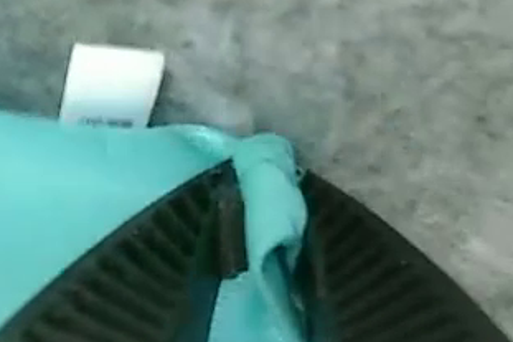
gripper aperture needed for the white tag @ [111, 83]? 0.6 in
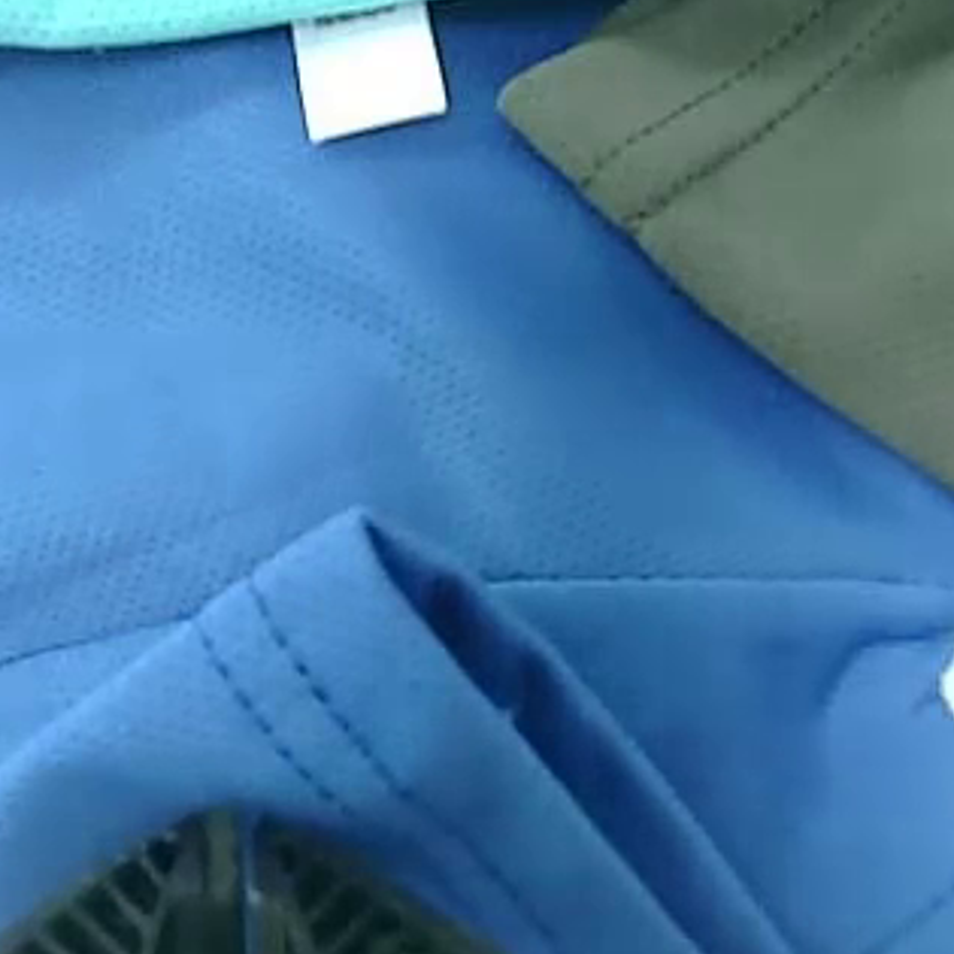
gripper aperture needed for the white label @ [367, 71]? 0.6 in
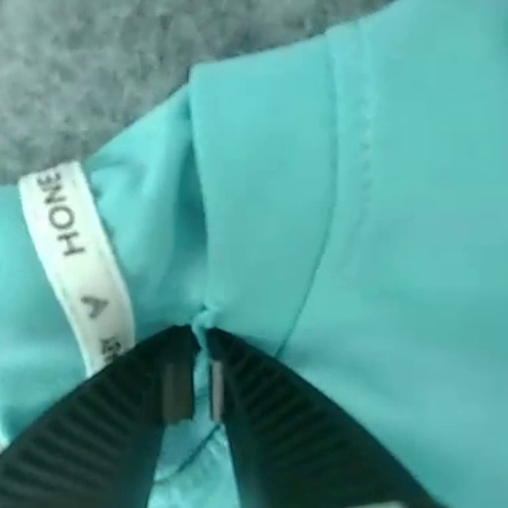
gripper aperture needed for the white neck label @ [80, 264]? 0.4 in
